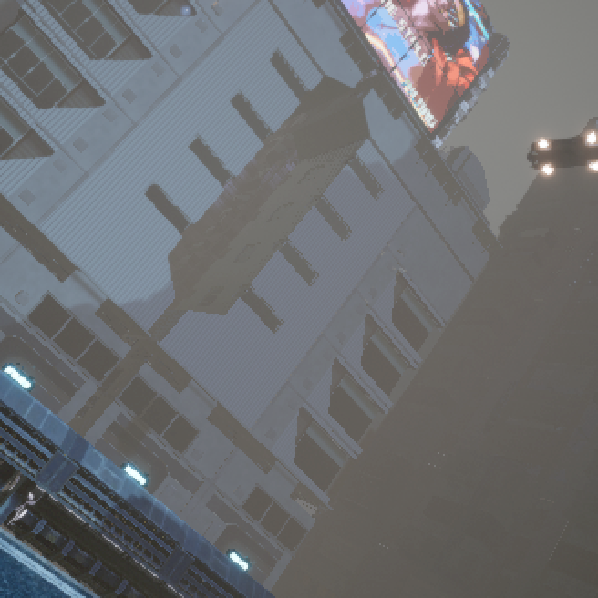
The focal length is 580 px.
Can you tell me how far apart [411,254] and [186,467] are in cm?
3246

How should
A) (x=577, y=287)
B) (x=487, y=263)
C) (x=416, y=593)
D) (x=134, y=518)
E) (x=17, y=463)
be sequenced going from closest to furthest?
(x=17, y=463) < (x=134, y=518) < (x=416, y=593) < (x=577, y=287) < (x=487, y=263)

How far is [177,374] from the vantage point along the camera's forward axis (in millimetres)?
51635

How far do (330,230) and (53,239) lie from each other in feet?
88.0

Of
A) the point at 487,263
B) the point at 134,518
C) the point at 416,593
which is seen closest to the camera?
the point at 134,518

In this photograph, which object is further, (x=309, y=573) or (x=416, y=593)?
(x=309, y=573)

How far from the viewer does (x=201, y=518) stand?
4978 centimetres

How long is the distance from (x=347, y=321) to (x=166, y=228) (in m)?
21.0

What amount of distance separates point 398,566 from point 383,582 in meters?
2.10

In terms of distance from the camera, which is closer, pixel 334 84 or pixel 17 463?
pixel 17 463

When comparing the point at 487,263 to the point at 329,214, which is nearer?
the point at 329,214

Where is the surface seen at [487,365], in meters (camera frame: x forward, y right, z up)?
(70.94, 20.68, -7.74)

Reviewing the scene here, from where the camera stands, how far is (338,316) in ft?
193

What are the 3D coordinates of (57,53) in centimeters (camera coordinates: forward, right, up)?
(4351, -1893, 1906)

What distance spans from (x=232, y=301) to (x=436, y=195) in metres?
27.4

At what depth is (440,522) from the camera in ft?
182

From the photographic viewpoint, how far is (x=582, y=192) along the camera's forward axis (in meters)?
81.2

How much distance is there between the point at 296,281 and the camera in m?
55.9

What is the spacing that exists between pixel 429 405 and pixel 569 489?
1659 cm

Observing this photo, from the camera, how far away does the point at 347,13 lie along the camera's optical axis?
59372 mm

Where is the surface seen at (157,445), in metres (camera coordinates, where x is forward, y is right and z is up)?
(47.52, -12.12, -12.43)

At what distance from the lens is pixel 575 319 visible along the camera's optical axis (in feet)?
221

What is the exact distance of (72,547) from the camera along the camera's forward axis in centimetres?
1907
